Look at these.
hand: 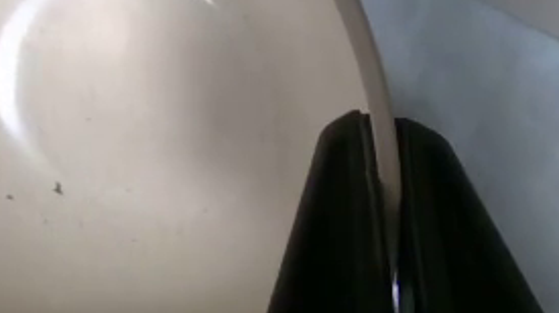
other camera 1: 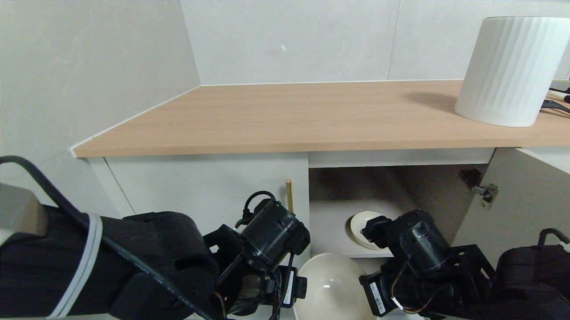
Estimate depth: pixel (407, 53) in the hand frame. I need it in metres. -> 0.659 m
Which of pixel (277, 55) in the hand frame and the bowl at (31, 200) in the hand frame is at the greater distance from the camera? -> the bowl at (31, 200) in the hand frame
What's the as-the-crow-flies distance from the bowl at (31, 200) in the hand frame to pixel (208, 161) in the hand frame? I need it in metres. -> 0.053 m
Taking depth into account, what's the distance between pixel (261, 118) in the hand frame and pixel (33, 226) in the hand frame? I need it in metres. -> 0.073 m
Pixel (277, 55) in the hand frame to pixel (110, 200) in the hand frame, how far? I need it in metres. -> 0.066 m
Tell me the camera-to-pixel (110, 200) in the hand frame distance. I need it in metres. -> 0.191 m
